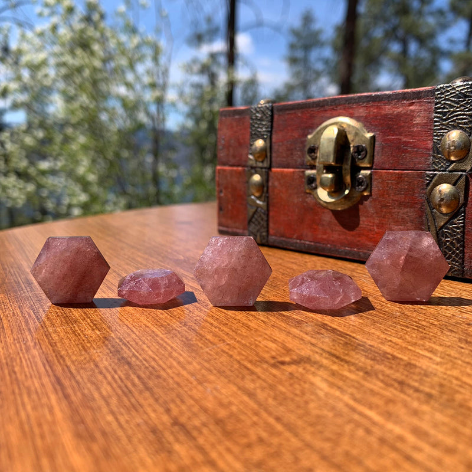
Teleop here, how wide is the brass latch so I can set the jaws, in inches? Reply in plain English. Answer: Somewhere near 1.0 inches.
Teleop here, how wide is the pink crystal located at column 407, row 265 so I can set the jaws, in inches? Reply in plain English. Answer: Somewhere near 1.0 inches.
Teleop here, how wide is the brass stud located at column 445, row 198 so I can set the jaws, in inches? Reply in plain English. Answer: Somewhere near 0.4 inches.
